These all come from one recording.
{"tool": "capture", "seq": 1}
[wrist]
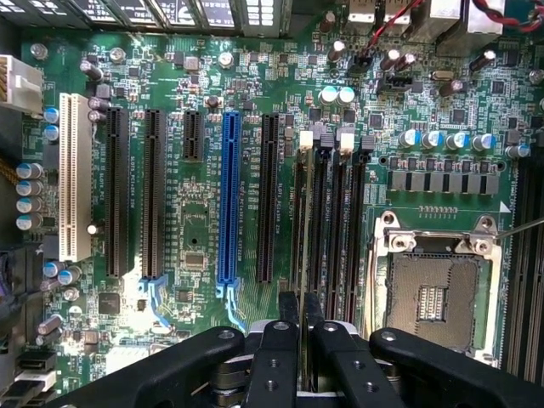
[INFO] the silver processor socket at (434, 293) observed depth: 18.8 cm
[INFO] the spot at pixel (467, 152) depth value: 18.3 cm
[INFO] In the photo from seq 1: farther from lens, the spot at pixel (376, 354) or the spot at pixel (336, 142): the spot at pixel (336, 142)
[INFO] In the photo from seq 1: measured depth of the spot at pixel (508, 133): 18.1 cm
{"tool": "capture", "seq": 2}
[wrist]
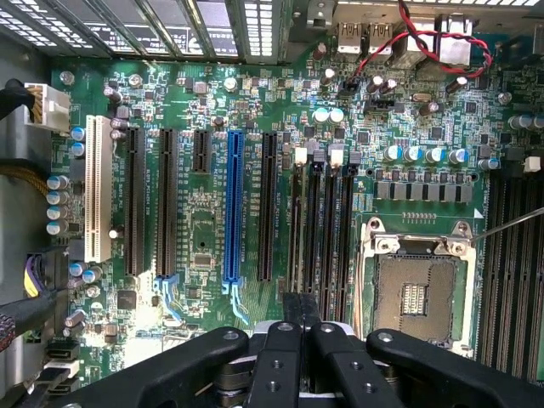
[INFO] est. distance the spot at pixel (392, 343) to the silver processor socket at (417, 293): 12.5 cm
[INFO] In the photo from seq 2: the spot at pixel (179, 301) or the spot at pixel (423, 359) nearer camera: the spot at pixel (423, 359)
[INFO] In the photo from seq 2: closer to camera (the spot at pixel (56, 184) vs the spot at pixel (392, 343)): the spot at pixel (392, 343)
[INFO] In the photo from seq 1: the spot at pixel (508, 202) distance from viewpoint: 18.6 cm
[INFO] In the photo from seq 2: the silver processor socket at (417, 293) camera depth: 21.1 cm
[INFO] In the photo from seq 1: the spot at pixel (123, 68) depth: 17.7 cm
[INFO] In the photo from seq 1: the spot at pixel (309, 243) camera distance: 18.3 cm
